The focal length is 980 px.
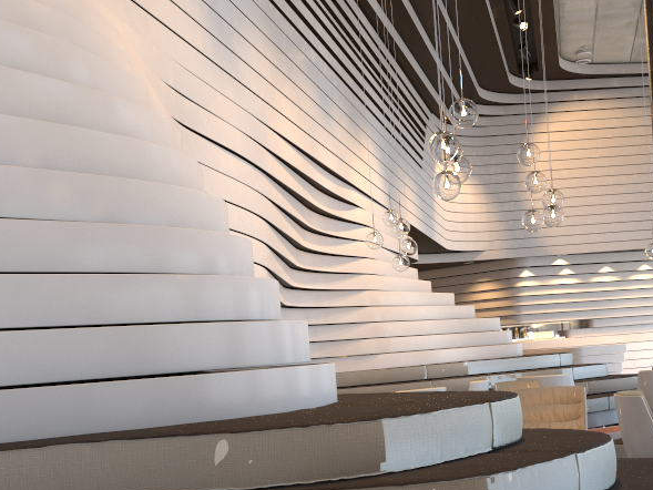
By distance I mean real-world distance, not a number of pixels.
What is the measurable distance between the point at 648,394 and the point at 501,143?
1084cm

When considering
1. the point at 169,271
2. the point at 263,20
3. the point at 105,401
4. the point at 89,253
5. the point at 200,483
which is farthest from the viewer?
the point at 263,20

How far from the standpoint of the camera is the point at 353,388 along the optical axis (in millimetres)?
10677

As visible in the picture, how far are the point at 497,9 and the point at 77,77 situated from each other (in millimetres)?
11787

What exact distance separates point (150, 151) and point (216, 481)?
1.57 meters

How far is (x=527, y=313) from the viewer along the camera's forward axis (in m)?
19.3

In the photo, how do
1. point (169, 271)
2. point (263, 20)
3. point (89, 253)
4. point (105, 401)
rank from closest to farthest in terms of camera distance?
point (105, 401)
point (89, 253)
point (169, 271)
point (263, 20)

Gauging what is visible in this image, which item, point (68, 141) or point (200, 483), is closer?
point (200, 483)

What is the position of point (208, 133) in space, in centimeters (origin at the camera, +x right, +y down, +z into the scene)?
(-73, -69, 637)

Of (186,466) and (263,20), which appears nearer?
(186,466)

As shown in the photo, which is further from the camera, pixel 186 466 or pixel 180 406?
pixel 180 406

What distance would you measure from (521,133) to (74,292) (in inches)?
650

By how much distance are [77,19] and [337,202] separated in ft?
19.9

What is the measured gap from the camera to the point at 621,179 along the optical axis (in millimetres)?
18848

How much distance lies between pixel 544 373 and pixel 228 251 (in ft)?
28.6

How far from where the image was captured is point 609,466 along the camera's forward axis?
3.31m

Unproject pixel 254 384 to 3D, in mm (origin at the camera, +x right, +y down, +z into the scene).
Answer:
(-253, 486, 3409)

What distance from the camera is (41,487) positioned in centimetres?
273

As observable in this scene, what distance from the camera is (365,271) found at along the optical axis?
11.0m

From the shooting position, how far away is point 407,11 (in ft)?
42.7

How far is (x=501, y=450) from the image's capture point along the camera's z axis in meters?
3.30

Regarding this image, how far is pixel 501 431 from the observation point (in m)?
3.32

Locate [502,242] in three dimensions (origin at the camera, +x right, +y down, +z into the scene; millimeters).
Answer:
(3376, -51, 18761)
